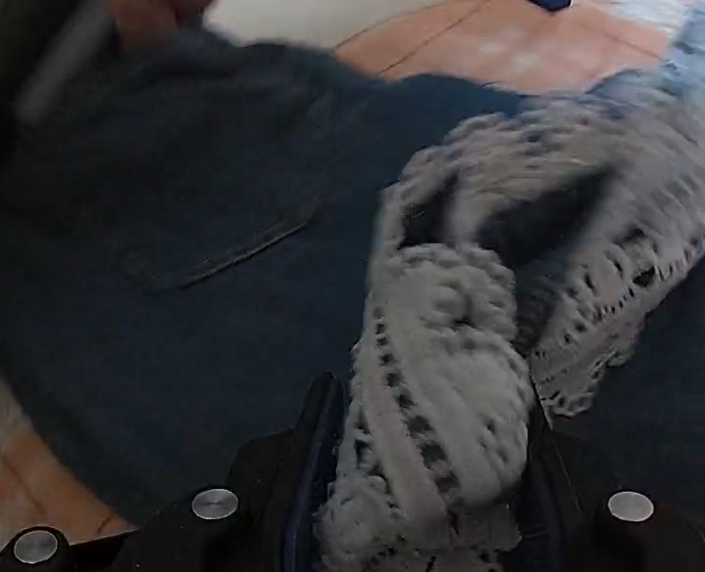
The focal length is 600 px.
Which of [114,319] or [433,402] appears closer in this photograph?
[433,402]

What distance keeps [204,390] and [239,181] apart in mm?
78

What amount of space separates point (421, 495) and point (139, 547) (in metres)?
0.042

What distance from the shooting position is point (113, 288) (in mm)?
180

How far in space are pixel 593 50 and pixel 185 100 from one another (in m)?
0.191

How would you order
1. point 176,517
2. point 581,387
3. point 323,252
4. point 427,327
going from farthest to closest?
point 323,252
point 581,387
point 427,327
point 176,517

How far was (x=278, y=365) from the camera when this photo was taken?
0.161 metres

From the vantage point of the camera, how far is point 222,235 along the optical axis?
19.0cm

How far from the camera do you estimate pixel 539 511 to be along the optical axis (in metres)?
0.079

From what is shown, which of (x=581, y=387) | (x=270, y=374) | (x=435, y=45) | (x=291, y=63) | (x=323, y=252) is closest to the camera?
(x=581, y=387)

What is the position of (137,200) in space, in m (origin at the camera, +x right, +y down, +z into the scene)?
(-0.075, -0.028, 0.199)

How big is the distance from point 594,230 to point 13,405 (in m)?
0.181

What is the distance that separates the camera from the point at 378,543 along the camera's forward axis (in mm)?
91

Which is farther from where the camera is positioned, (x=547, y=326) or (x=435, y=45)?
(x=435, y=45)

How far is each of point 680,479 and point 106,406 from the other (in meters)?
0.150

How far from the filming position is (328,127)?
21.5cm

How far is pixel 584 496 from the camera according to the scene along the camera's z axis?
0.078 meters

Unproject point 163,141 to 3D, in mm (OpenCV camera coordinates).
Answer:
(-71, -53, 213)

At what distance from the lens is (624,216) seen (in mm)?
117

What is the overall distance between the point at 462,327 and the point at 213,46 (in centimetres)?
20.2

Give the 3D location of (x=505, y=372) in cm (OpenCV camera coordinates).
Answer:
(2.4, 1.4, 9.4)

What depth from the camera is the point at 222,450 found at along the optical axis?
148 millimetres

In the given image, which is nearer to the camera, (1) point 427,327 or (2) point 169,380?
(1) point 427,327
